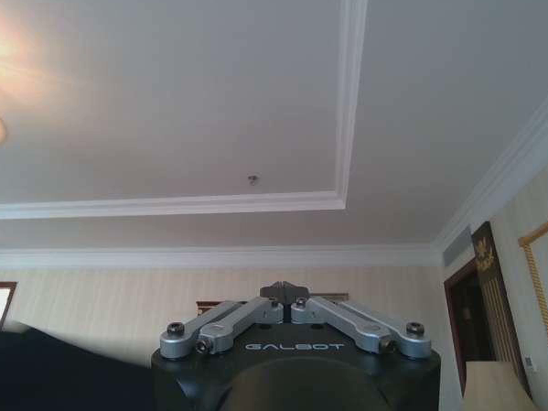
Of the pair the surface at 198,55 and the surface at 413,297, the one farther out is the surface at 413,297.
The estimated depth of the surface at 277,264 from the camera is 385 cm.
The vector from the surface at 198,55 to the surface at 277,264 has a length of 254 cm.
